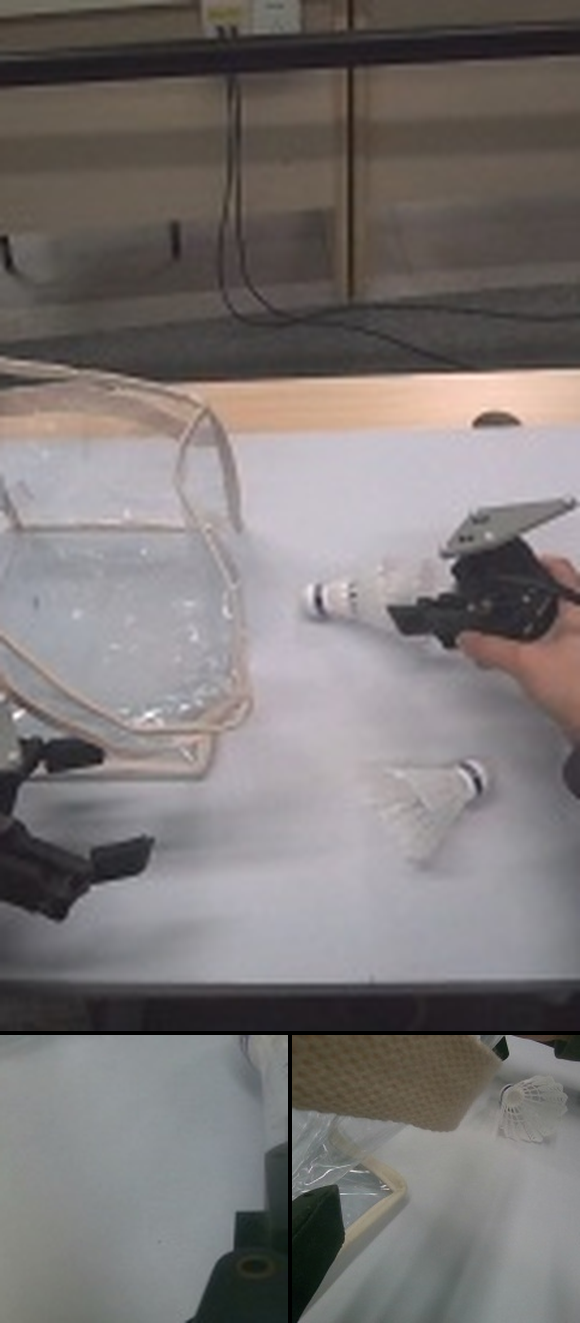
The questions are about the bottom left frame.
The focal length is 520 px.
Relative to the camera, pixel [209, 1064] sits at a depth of 17.3 centimeters.
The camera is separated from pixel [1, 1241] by 15.9 centimeters.
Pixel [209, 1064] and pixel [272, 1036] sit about 3.6 centimeters from each other.
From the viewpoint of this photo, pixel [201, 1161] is 15.4 centimeters away.
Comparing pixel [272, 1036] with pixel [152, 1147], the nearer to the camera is pixel [272, 1036].
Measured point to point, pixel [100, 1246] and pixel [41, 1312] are 2.2 centimeters apart.
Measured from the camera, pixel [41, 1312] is 14.4 centimeters away.
